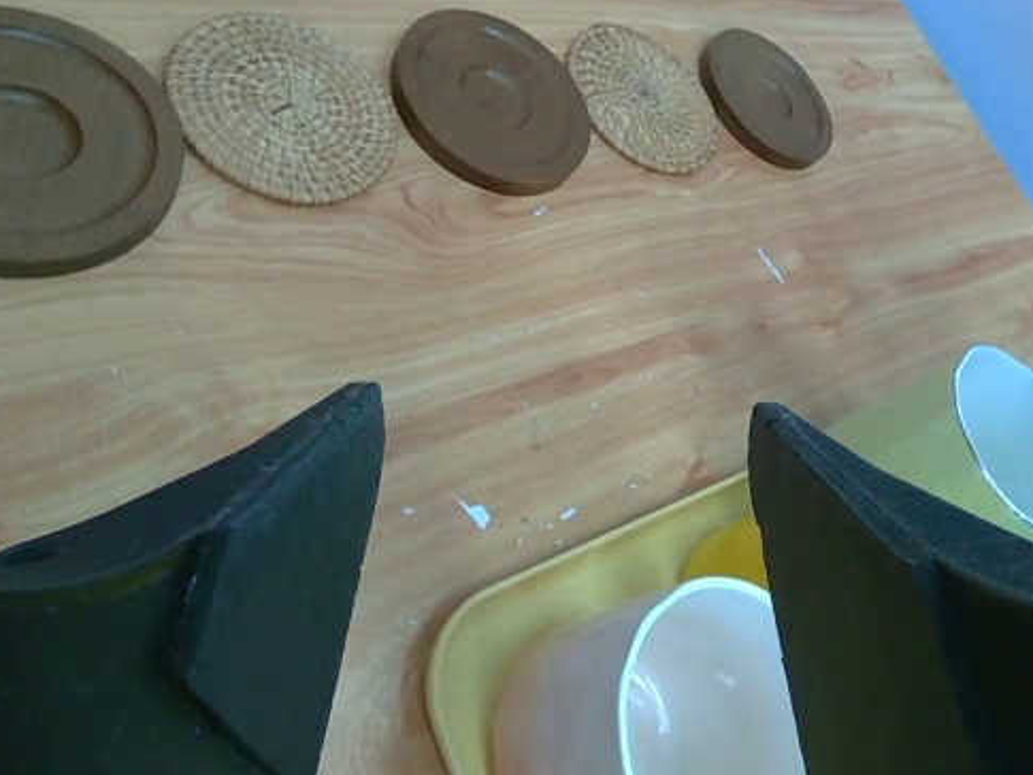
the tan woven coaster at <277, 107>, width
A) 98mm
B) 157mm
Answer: A
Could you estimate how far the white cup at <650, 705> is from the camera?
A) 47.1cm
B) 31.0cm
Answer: B
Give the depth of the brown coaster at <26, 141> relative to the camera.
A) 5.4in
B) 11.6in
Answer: B
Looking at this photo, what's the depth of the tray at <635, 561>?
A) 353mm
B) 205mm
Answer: A
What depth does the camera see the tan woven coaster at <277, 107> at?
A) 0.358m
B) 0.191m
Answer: A
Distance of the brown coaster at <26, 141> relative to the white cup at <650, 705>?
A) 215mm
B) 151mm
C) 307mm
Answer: C
